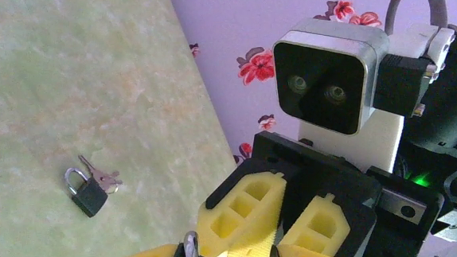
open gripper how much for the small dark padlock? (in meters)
0.030

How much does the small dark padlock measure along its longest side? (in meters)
0.049

